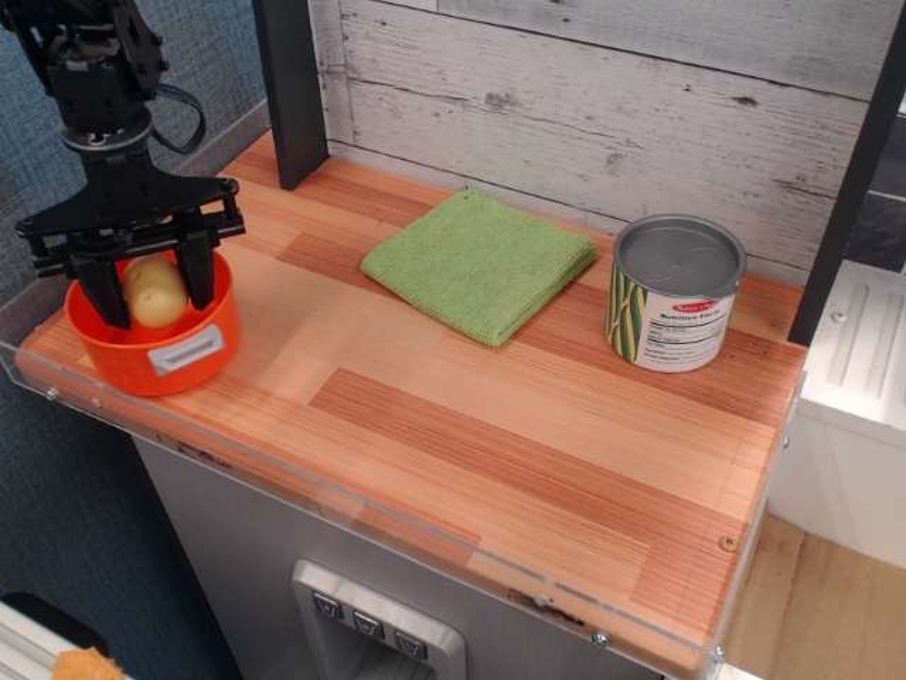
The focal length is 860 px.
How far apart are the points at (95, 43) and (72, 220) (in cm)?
8.5
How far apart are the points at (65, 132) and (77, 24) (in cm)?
5.7
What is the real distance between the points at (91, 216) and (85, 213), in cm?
0.4
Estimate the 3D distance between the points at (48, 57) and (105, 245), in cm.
9.7
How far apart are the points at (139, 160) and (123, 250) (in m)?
0.06
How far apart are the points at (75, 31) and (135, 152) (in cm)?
5.4
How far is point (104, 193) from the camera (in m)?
0.39
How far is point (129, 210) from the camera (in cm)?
40.4
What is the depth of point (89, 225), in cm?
40.3
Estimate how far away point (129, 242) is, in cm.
42.3
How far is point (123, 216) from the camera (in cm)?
40.5
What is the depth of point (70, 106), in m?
0.36
